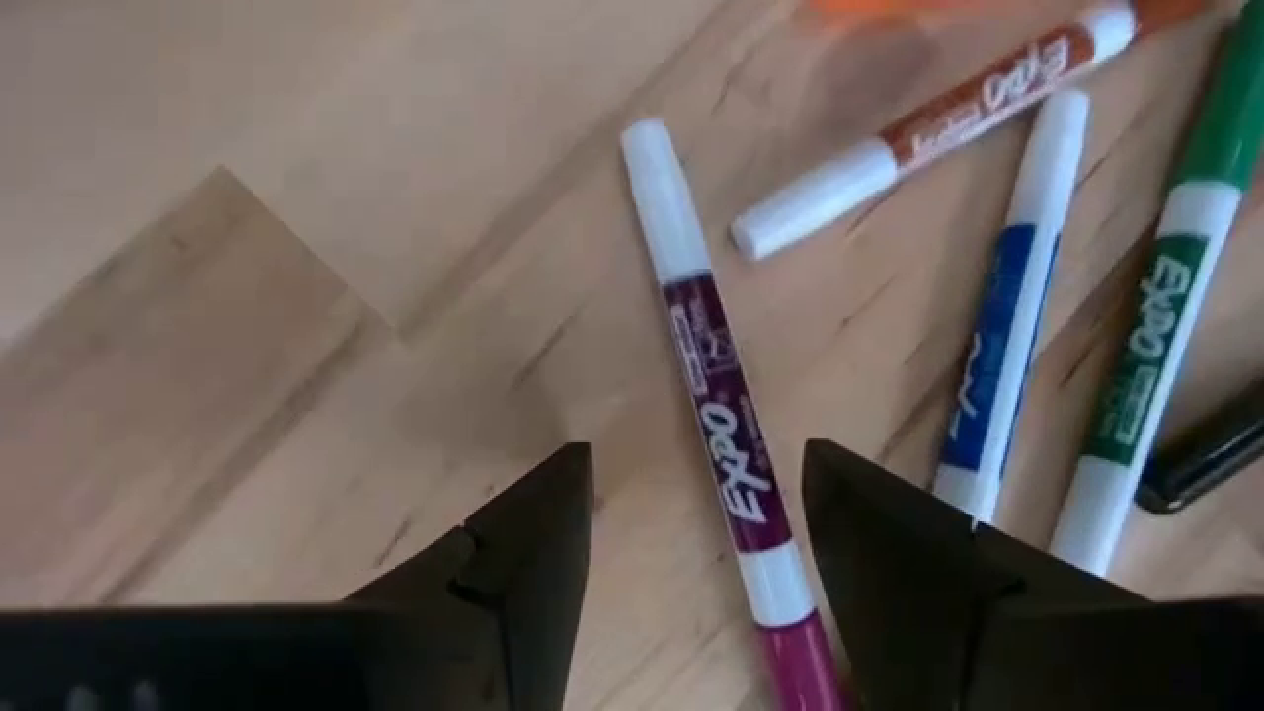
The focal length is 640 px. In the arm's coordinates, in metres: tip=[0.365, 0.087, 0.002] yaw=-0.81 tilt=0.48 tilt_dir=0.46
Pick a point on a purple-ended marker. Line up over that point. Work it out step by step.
Purple-ended marker: pixel (708, 405)
Spot straight below the gripper: (696, 463)
Offset right in the image: about 0.001 m
Offset up in the image: about 0.010 m
Image right, in the arm's axes = (cos(yaw), sin(yaw)) = (cos(-0.81), sin(-0.81)) = (0.689, -0.724)
Image up, in the arm's axes = (-sin(yaw), cos(yaw)) = (0.724, 0.689)
Move = offset right * image right + offset up * image up = 0.001 * (0.689, -0.724) + 0.010 * (0.724, 0.689) = (0.008, 0.006) m
New position = tip + move = (0.365, 0.087) + (0.008, 0.006) = (0.373, 0.093) m
Distance to move = sqrt(0.008^2 + 0.006^2) = 0.010 m
Lined up before moving (within 0.02 m)? 0.010 < 0.02, so yes
